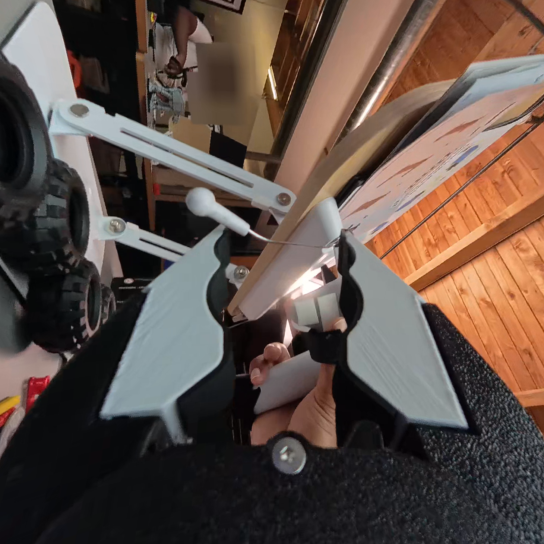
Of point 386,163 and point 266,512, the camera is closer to point 266,512.
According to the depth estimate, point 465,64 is 276.9 centimeters from the camera.
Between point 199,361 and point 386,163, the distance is 13.3 centimeters.
